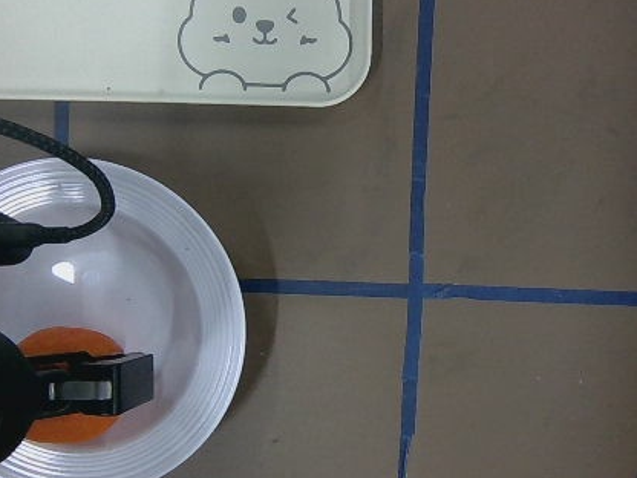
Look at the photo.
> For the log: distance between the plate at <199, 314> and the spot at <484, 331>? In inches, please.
7.7
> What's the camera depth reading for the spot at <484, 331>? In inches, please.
19.2
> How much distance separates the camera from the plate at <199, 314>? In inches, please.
18.7
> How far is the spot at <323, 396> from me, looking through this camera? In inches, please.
19.7
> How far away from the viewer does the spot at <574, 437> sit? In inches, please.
19.3
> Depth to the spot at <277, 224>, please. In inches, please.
19.3
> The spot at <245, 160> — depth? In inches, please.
19.2
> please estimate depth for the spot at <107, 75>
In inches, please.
19.2
